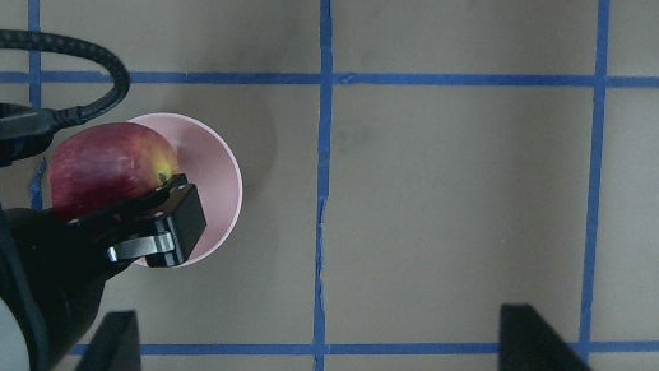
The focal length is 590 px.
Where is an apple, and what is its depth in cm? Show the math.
Location: (117, 161)
Edge pixels: (50, 184), (168, 143)
Apparent size = sqrt((168 - 50)^2 + (184 - 143)^2) = 125 px
True size: about 7.6 cm
Distance from the camera = focal length * true size / apparent size = 590 * 7.6 / 125 = 35.9 cm
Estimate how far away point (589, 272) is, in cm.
51.4
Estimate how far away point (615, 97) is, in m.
0.503
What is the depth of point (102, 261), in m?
0.277
